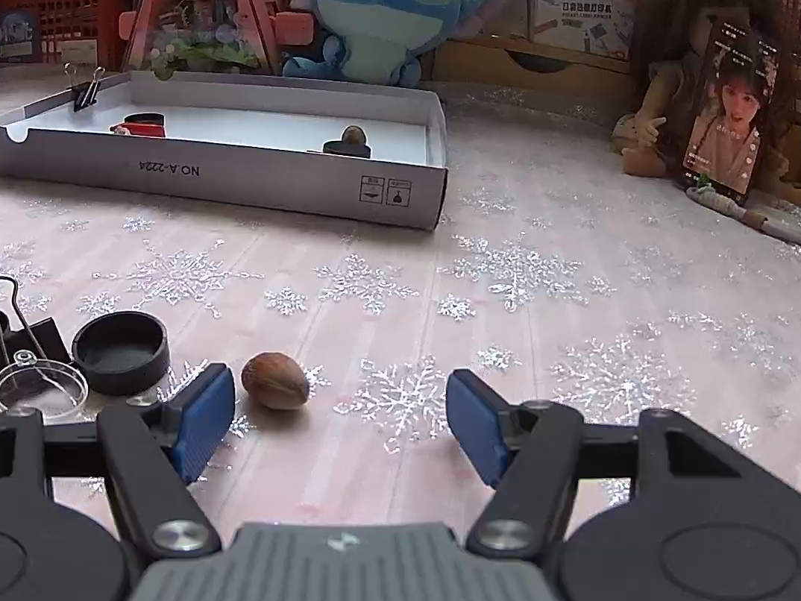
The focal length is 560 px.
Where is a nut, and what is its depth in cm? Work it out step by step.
Location: (276, 379)
Opposite edges: (275, 352), (275, 413)
Span in the image = 413 - 352 = 61 px
Real span ~ 2.0 cm
Distance from the camera = focal length * real span / span in the image = 560 * 2.0 / 61 = 18.4 cm
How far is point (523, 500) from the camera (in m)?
0.063
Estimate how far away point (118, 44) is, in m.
0.638
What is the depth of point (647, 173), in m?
0.451
